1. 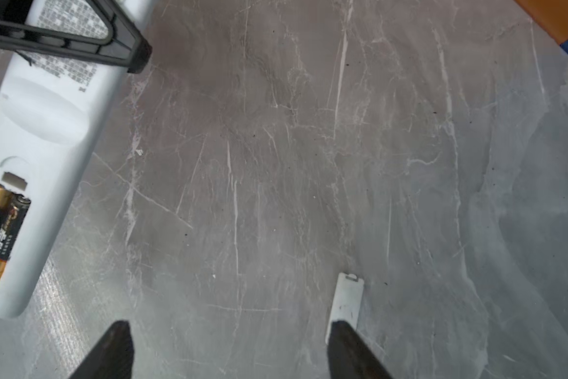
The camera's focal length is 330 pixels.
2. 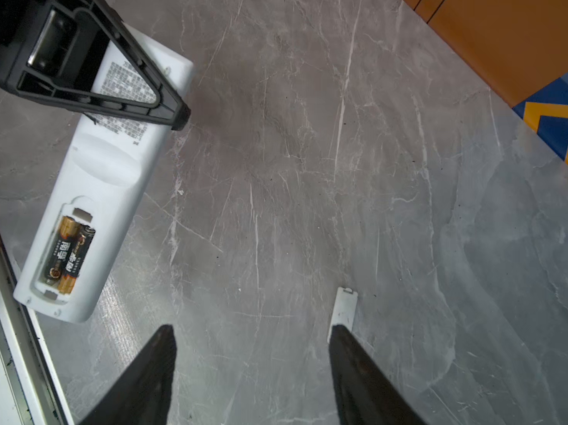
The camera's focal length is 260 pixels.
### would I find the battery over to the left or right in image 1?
Left.

